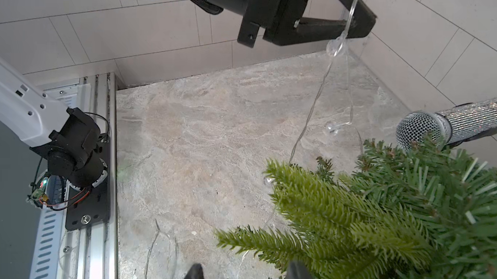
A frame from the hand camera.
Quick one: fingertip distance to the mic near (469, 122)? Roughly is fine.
33 cm
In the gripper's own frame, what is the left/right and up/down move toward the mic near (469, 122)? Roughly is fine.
26 cm to the right and 3 cm down
